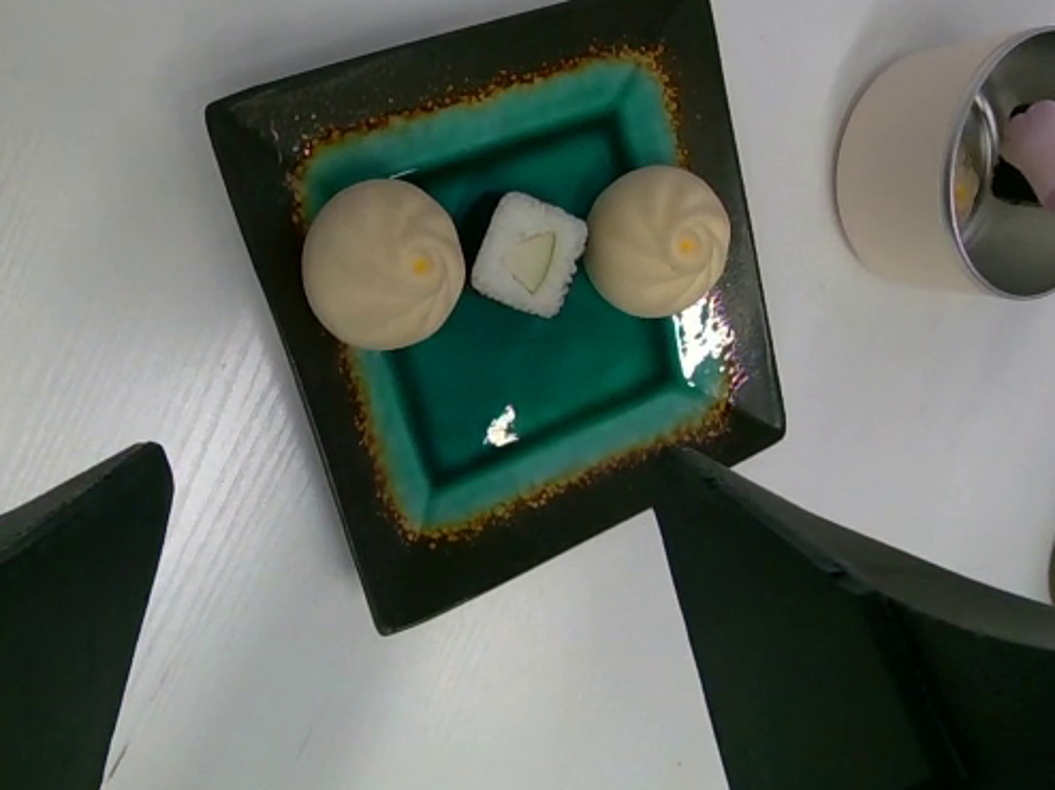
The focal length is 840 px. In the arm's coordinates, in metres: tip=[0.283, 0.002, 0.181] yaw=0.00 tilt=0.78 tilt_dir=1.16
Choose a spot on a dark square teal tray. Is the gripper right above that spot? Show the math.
Dark square teal tray: pixel (481, 447)
Spot straight below the gripper: (247, 339)
Gap right in the image ≈ 0.091 m
Gap up in the image ≈ -0.047 m
Image right, in the arm's axes = (cos(yaw), sin(yaw)) = (cos(0.00), sin(0.00)) = (1.000, 0.000)
Image up, in the arm's axes = (-sin(yaw), cos(yaw)) = (0.000, 1.000)
Move = gap right · image right + gap up · image up = 0.091 · (1.000, 0.000) + (-0.047) · (0.000, 1.000) = (0.091, -0.047) m
New position = tip + move = (0.283, 0.002) + (0.091, -0.047) = (0.374, -0.045) m
Length of the move = √(0.091² + (-0.047)²) = 0.102 m
Lined up (within 0.02 m)? 0.102 ≥ 0.02, so no
